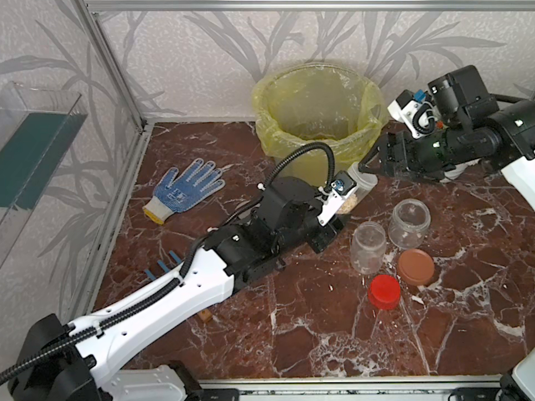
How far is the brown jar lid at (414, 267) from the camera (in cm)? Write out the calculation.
Physical size ~ 8.7 cm
Endpoints: (400, 253), (429, 281)
Apparent size = sqrt((429 - 400)**2 + (281 - 253)**2) = 40 px
Focal length ~ 410 px
Depth = focal length * physical size / apparent size = 410 * 8.7 / 40 = 89.2 cm
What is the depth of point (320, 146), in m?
0.587
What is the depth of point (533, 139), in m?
0.477
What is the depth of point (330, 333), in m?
0.843
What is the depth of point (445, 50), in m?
1.093
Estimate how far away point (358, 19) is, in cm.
102.5
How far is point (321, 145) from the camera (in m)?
0.587
